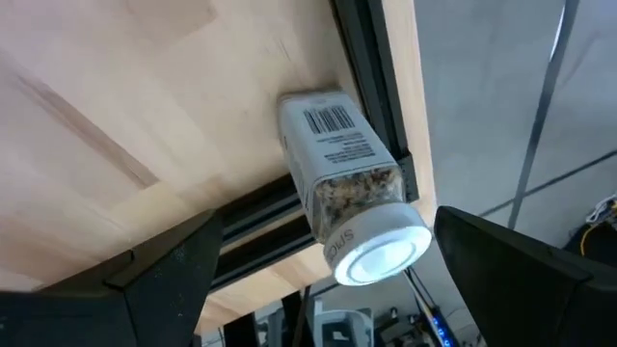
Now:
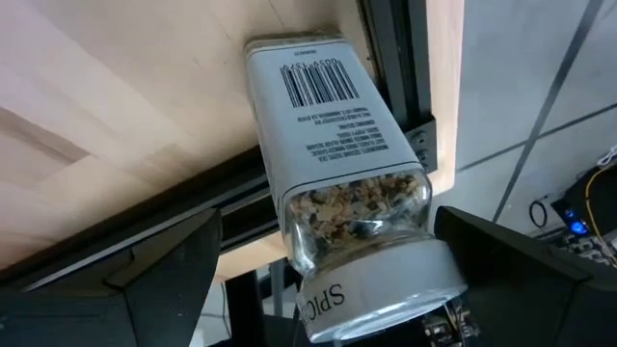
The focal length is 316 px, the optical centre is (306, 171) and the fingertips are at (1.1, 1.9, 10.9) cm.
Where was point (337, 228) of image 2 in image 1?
[346, 202]
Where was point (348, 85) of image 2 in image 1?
[348, 119]
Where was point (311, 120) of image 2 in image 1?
[326, 141]
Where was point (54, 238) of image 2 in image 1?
[103, 257]
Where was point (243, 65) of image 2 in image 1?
[276, 113]
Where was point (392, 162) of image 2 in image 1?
[378, 162]
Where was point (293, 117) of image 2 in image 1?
[314, 139]
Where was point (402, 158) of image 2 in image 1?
[384, 159]
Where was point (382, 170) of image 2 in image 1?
[372, 166]
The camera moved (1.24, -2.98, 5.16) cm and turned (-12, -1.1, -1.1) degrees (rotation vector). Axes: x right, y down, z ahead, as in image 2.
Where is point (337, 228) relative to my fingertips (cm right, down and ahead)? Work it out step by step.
Same point in image 1: (346, 202)
Lens distortion: small
Corrected for the turn = (346, 202) rotated by (12, 1.1, 1.1) degrees = (352, 136)
Disparity in y = 136 - 228 = -92 px
Pixels from centre = 136 - 171 = -35 px
Depth = (focal length × move down - pixels from centre × move ahead) / disparity = (316 × (-2.98) - (-35) × 5.16) / (-92) = (-941.68 - (-180.6)) / (-92) = -761.08 / (-92) = 8.3 cm
Right of the camera = (x - centre x) × depth / focal length = (337 - 306) × 8.3 / 316 = 0.8 cm
Down from the camera = (y - centre y) × depth / focal length = (228 - 171) × 8.3 / 316 = 1.5 cm
From the fingertips = (right, down, depth) - fingertips = (0.8, 1.5, 8.3) - (1.1, 1.9, 10.9) = (-0.3, -0.4, -2.6) cm
Between the fingers? maybe
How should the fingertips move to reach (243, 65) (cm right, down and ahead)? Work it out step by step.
Same point in image 1: (276, 113)
Lens distortion: small
Corrected for the turn = (276, 113) rotated by (12, 1.1, 1.1) degrees = (282, 40)
Disparity in x = 282 - 243 = 39 px
Pixels from centre = 282 - 306 = -24 px
Depth = (focal length × move right - pixels from centre × move ahead) / disparity = (316 × 1.24 - (-24) × 5.16) / 39 = (391.84 - (-123.84)) / 39 = 515.68 / 39 = 13.2 cm
Right of the camera = (x - centre x) × depth / focal length = (243 - 306) × 13.2 / 316 = -2.6 cm
Down from the camera = (y - centre y) × depth / focal length = (65 - 171) × 13.2 / 316 = -4.4 cm
From the fingertips = (right, down, depth) - fingertips = (-2.6, -4.4, 13.2) - (1.1, 1.9, 10.9) = (-3.7, -6.3, 2.3) cm
Between the fingers? no
